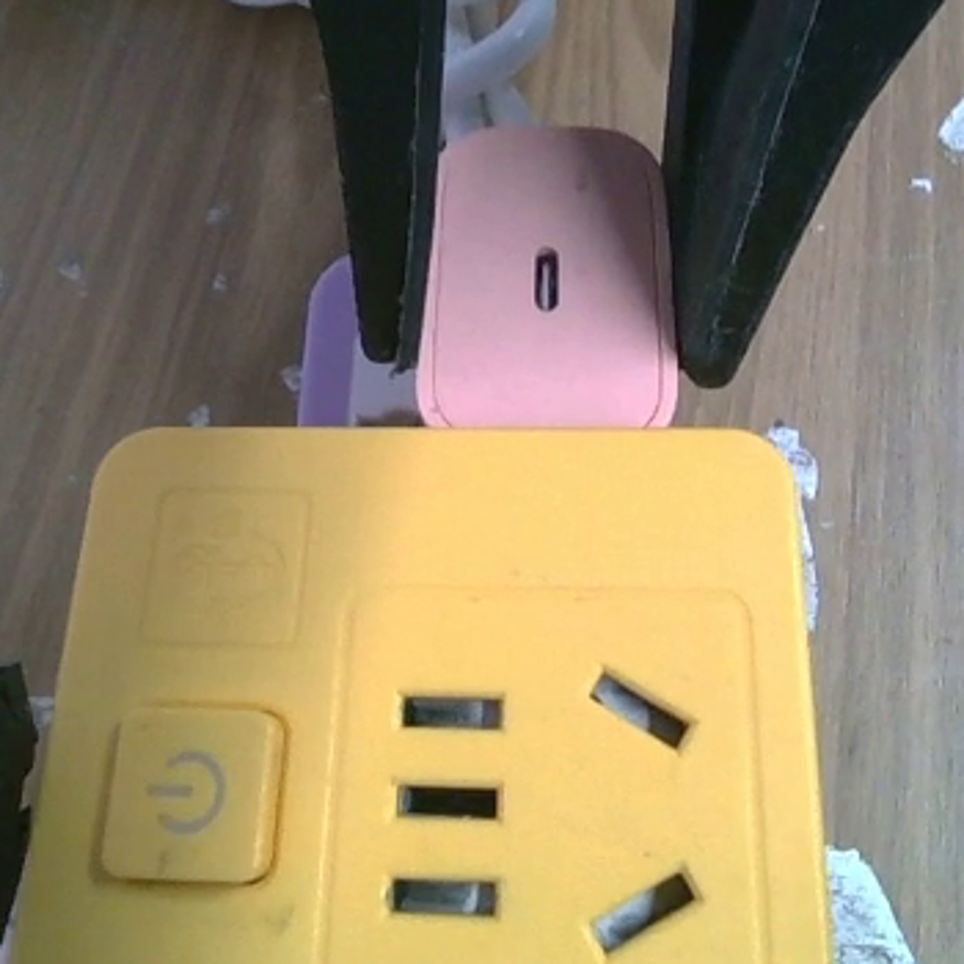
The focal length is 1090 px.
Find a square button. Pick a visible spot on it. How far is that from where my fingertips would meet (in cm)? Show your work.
Where the fingertips would meet: pixel (500, 737), depth ~ 9.5 cm
Square button: pixel (199, 767), depth ~ 7.9 cm
Forward = object depth - fingertip depth = 7.9 - 9.5 = -1.6 cm
Right of the fingertips ~ -2.2 cm
Down from the fingertips ~ -0.4 cm
Distance = sqrt(forward**2 + right**2 + down**2) = sqrt((-1.6)**2 + (-2.2)**2 + (-0.4)**2) = 2.7 cm
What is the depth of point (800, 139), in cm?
9.9
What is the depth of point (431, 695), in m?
0.081
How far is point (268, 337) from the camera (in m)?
0.197
